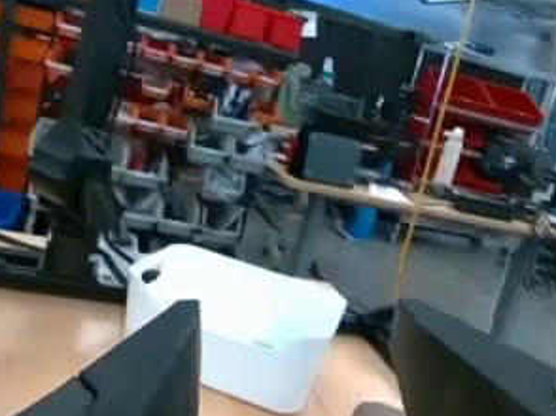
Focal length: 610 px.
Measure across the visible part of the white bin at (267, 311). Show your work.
Real size ≈ 18.4 cm
Edge pixels: (129, 283), (322, 356)
Apparent size = √((322 - 129)² + (356 - 283)²) = 206 px
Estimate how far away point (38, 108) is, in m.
2.59
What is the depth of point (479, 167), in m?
3.64
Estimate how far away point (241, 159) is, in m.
2.23
